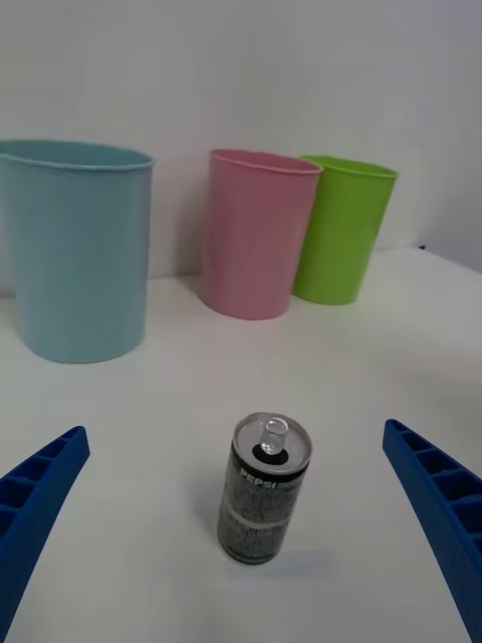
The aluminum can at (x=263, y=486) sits 0.241m from the camera.
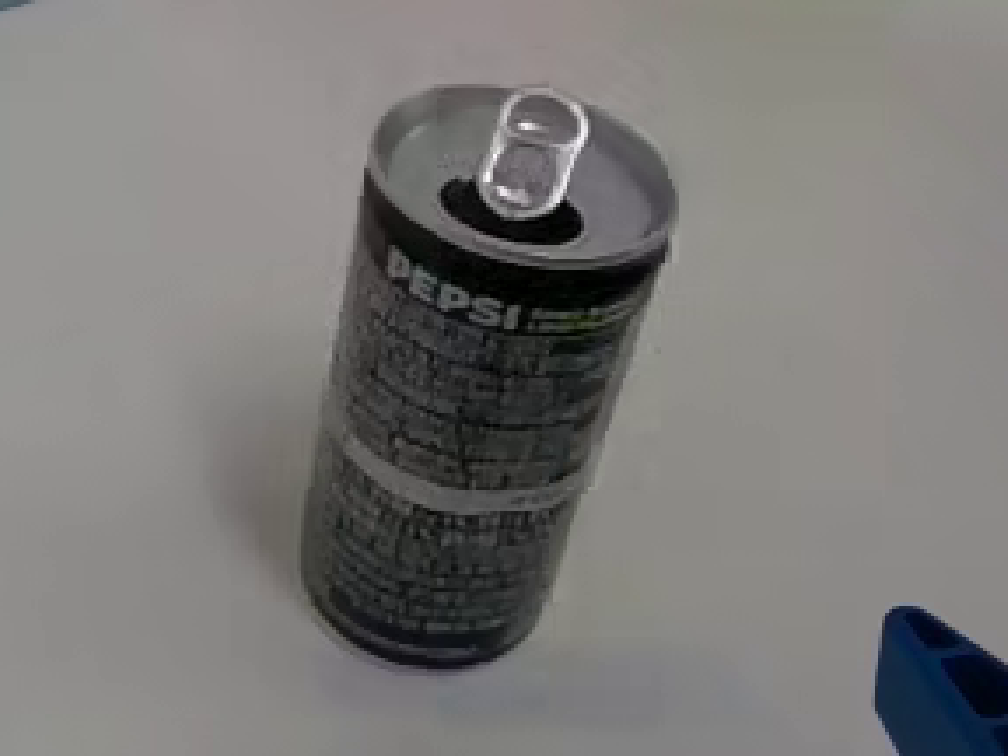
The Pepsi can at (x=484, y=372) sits 0.224m from the camera.
